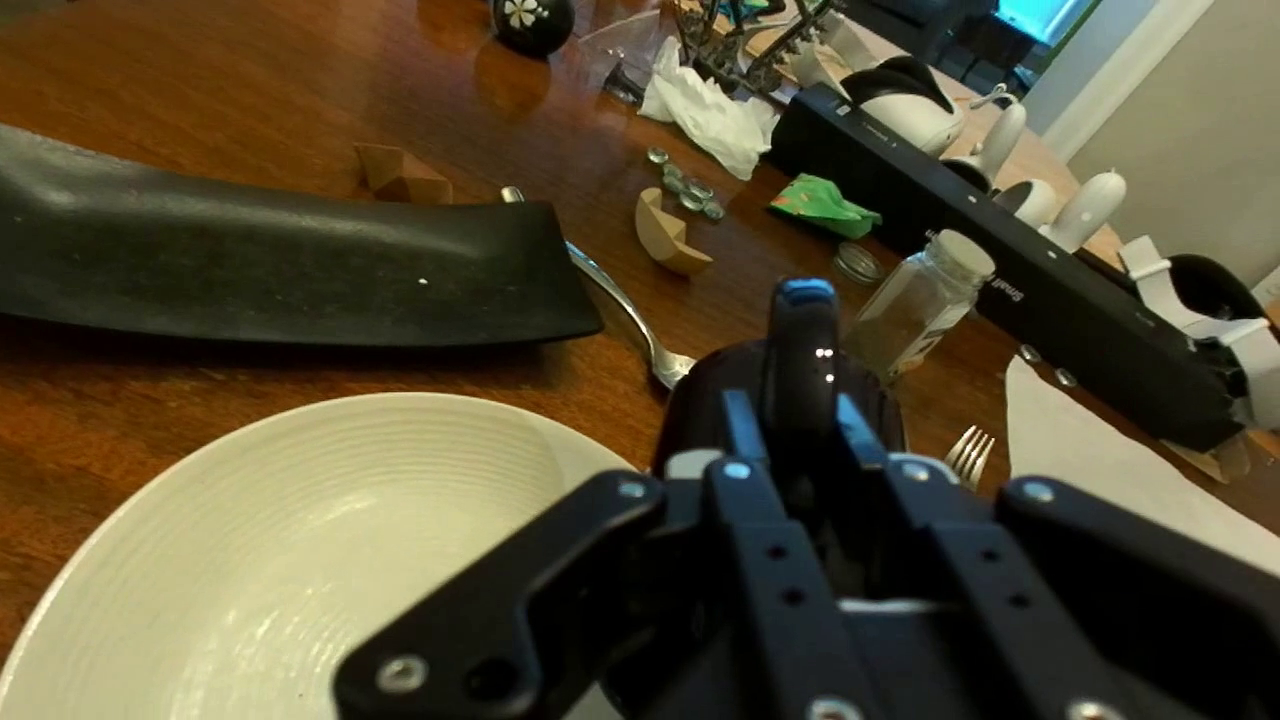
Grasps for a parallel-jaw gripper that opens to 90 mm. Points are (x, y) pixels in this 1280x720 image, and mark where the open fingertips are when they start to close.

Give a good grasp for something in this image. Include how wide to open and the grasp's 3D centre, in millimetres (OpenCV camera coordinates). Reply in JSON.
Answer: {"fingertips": [[631, 202], [689, 287]], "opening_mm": 85, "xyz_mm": [9, -80, 494]}

